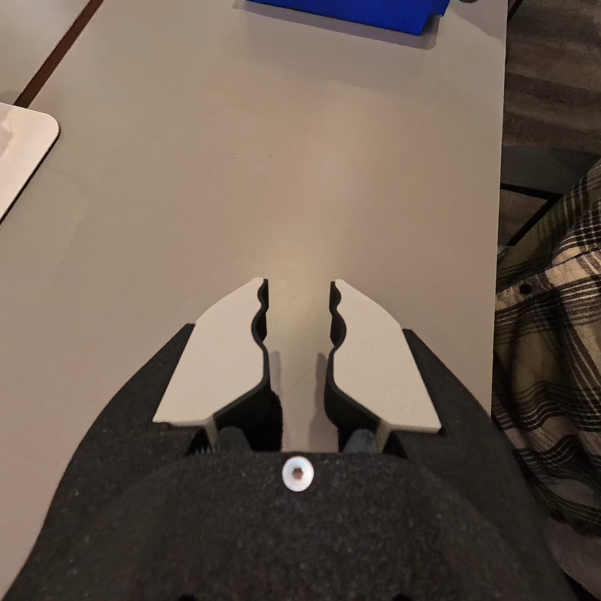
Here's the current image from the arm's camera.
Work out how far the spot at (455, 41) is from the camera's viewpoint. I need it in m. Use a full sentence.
The range from the camera to the spot at (455, 41) is 0.363 m.

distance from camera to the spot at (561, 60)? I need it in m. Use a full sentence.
In camera coordinates, the spot at (561, 60) has a depth of 1.423 m.

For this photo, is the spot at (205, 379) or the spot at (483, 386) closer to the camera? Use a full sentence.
Of the spot at (205, 379) and the spot at (483, 386), nearest the camera position is the spot at (205, 379).

